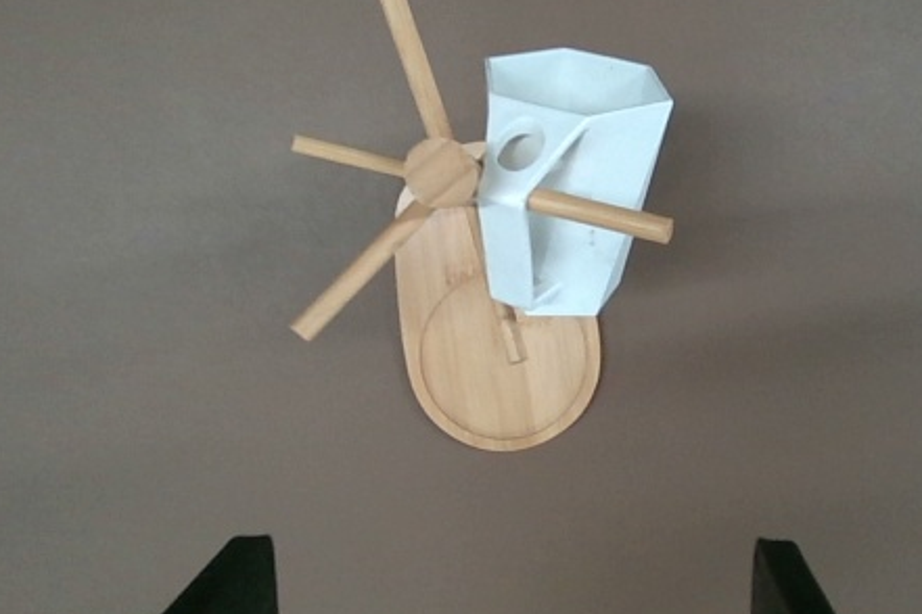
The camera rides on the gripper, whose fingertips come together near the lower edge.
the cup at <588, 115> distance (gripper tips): 20.5 cm
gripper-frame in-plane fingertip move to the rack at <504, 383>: left 3.3 cm, then down 4.6 cm
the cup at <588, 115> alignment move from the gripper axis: right 1.9 cm, then up 11.4 cm
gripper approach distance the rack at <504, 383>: 41.1 cm
